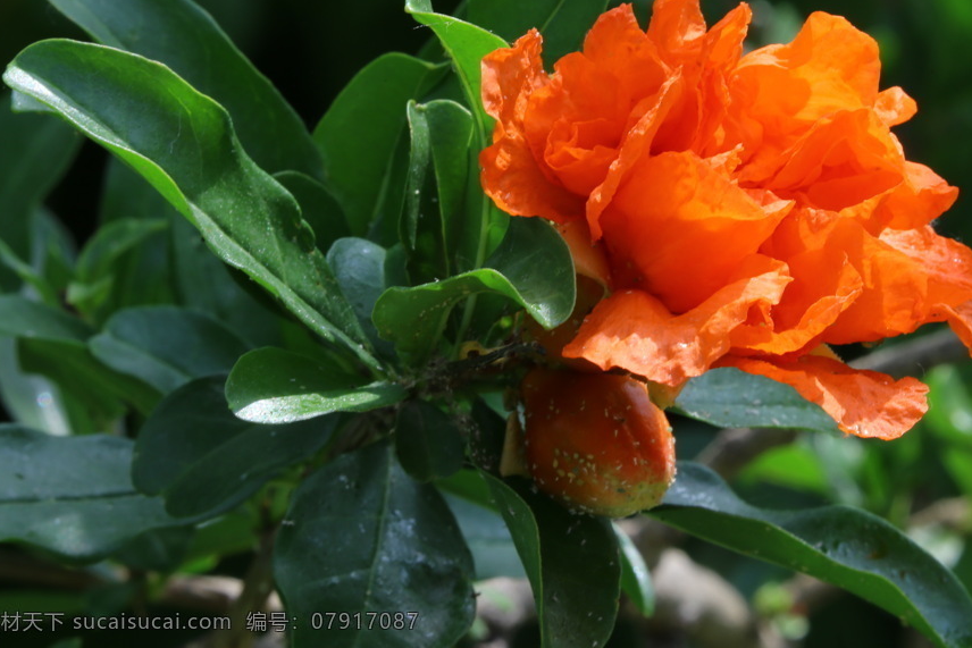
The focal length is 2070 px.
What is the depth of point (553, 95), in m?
0.218
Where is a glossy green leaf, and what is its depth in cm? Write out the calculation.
Position in the image: (192, 170)
Edges: (48, 40), (377, 363)
Span in pixels = √((377 − 48)² + (363 − 40)²) = 461 px
Real span ≈ 5.0 cm
Distance = focal length × real span / span in pixels = 2070 × 5.0 / 461 = 22.5 cm
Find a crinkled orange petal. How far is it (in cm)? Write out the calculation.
Position in the image: (670, 333)
Edges: (567, 356), (785, 286)
Span in pixels = √((785 − 567)² + (356 − 286)²) = 229 px
Real span ≈ 2.3 cm
Distance = focal length × real span / span in pixels = 2070 × 2.3 / 229 = 20.8 cm
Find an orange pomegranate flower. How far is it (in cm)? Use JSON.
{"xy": [734, 196], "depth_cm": 21.0}
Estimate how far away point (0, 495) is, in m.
0.248
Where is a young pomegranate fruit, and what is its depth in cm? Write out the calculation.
Position in the image: (596, 442)
Edges: (522, 379), (662, 497)
Span in pixels = √((662 − 522)² + (497 − 379)²) = 183 px
Real span ≈ 2.0 cm
Distance = focal length × real span / span in pixels = 2070 × 2.0 / 183 = 22.6 cm
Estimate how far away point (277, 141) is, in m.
0.252
